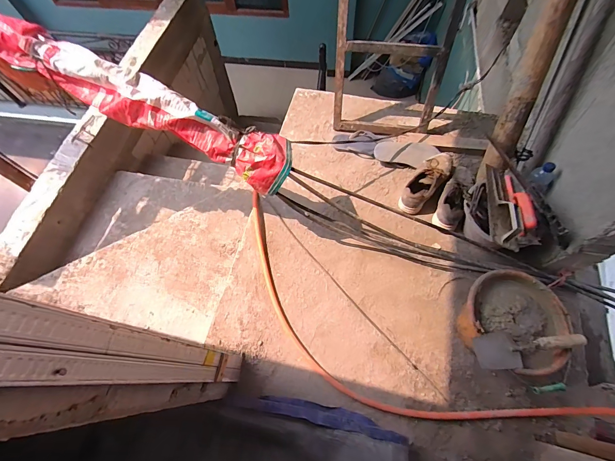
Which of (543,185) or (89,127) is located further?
(89,127)

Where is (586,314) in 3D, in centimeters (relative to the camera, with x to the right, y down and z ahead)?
(159.1, 48.2, 179.4)

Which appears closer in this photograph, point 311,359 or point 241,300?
point 311,359

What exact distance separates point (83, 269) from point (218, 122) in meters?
1.017

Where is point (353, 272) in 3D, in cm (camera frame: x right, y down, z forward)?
(17.0, 15.3, 115.4)

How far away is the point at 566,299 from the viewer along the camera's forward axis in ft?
3.391

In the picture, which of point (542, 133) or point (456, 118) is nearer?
point (542, 133)

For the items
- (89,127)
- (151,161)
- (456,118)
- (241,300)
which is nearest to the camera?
(241,300)

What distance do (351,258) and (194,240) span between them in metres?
0.726

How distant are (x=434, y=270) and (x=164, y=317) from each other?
1.077m

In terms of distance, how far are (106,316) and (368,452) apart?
112.6cm

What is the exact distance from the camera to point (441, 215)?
116.1cm

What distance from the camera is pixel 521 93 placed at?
3.418 ft

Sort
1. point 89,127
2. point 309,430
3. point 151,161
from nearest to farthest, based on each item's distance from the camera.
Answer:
1. point 309,430
2. point 89,127
3. point 151,161

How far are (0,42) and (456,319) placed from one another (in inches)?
62.53

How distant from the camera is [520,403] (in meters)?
0.942

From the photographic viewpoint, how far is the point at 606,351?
1.704 metres

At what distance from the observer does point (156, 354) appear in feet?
1.697

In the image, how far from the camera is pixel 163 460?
935 mm

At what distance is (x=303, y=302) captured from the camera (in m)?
1.117

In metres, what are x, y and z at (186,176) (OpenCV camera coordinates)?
(-0.787, -0.351, 2.040)

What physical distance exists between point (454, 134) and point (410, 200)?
0.444 metres

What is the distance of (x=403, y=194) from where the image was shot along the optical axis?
3.909 feet
